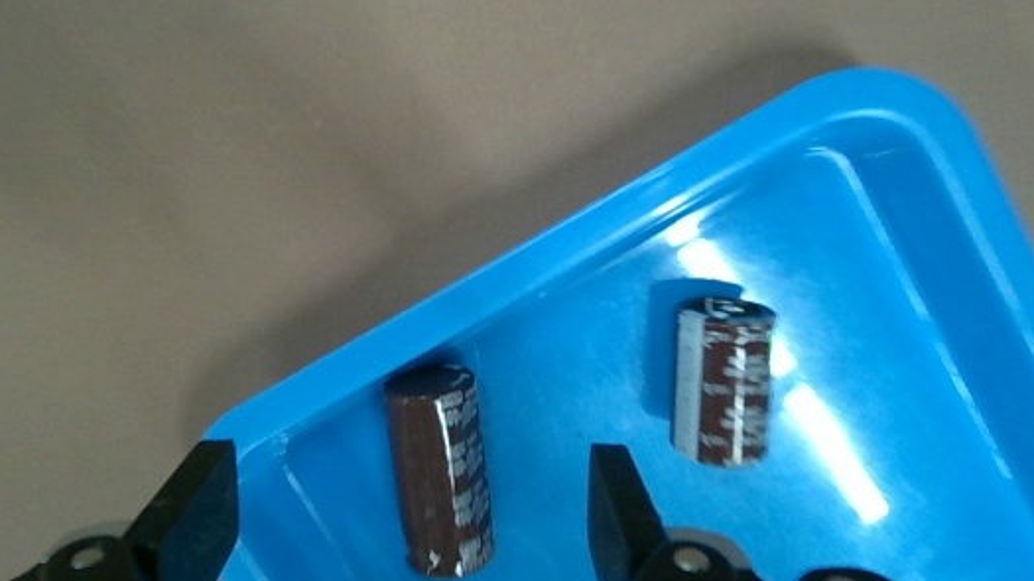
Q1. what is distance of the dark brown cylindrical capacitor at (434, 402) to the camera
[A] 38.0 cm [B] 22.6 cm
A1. B

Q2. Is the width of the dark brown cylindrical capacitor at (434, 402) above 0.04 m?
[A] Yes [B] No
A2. B

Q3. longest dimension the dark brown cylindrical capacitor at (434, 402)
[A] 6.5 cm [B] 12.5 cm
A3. A

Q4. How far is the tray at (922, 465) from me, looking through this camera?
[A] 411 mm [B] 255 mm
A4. B

